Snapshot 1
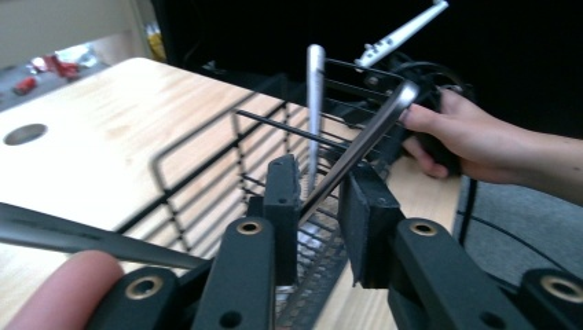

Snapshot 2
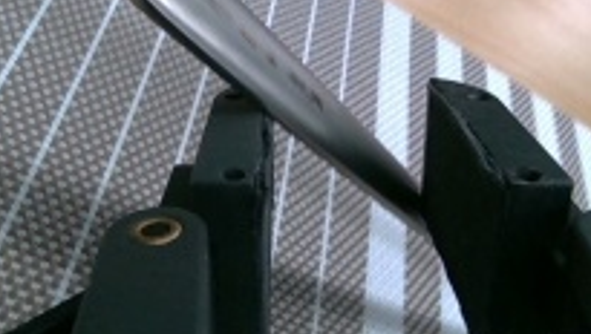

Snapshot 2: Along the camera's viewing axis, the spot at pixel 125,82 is 13.8 cm out.
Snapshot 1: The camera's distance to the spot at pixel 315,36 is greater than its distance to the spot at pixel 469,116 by 84.8 cm.
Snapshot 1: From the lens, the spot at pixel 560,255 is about 102.8 cm away.
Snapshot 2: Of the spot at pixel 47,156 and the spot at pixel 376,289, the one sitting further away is the spot at pixel 376,289.
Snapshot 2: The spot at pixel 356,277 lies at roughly 14.9 cm from the camera.
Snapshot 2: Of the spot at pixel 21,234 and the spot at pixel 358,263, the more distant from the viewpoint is the spot at pixel 358,263.
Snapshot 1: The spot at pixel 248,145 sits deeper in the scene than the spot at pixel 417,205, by 8.1 cm.
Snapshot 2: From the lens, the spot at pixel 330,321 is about 14.0 cm away.
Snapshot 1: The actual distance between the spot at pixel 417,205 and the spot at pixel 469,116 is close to 10.2 cm.
